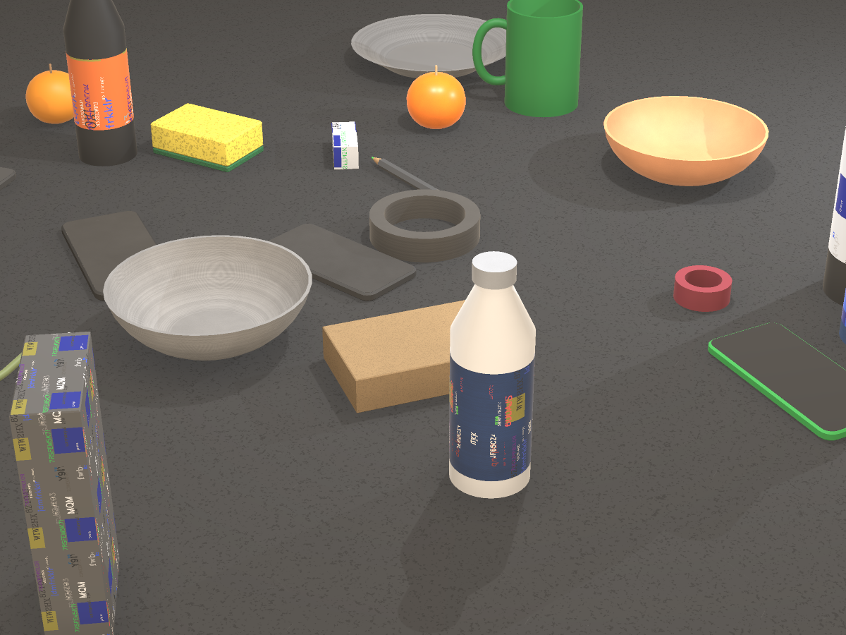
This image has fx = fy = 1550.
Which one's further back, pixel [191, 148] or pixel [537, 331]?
Pixel [191, 148].
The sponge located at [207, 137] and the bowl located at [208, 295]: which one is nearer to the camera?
The bowl.
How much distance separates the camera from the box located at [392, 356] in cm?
121 centimetres.
